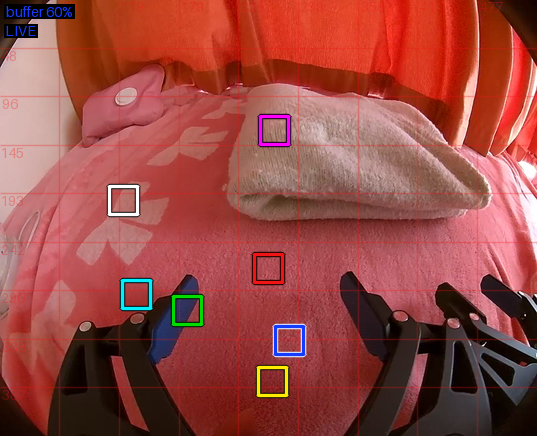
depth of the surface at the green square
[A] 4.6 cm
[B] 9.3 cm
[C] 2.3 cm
B
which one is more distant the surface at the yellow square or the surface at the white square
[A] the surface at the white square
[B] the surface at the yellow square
A
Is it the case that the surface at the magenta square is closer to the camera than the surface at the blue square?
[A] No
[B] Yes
A
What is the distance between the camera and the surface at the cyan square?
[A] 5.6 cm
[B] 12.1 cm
B
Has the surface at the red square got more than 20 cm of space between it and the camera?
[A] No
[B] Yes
A
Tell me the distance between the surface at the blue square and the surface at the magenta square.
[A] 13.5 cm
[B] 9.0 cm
A
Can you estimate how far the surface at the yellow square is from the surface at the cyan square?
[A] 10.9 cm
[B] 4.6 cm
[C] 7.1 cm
A
